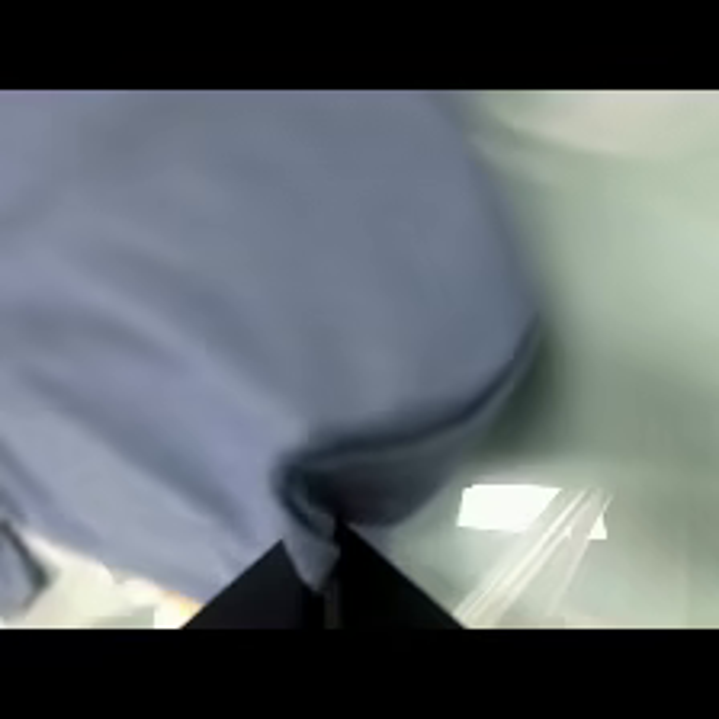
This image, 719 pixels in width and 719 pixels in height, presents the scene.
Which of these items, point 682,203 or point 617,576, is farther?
point 617,576

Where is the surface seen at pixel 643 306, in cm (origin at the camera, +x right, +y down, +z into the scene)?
(5.6, -1.6, 12.4)

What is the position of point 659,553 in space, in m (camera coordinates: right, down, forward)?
(0.069, 0.031, 0.146)

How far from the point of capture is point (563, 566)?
16.5cm

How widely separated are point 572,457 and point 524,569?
0.126ft

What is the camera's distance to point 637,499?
0.143 m

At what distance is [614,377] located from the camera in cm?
13.4

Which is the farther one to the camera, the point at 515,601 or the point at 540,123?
the point at 515,601

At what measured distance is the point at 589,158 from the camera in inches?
4.63

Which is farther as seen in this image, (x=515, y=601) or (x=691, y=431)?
(x=515, y=601)

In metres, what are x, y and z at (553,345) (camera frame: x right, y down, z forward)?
(0.046, -0.010, 0.139)

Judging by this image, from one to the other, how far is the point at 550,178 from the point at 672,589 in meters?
0.086

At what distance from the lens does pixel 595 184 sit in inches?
4.68

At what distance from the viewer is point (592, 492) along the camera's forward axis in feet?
0.491

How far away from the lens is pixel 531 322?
140 millimetres

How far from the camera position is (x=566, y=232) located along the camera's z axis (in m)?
0.126

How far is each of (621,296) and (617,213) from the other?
0.014m

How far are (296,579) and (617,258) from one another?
0.088m

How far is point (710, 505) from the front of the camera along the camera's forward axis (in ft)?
0.439

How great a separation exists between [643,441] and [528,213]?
0.047m

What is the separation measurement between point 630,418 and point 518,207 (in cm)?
4.4
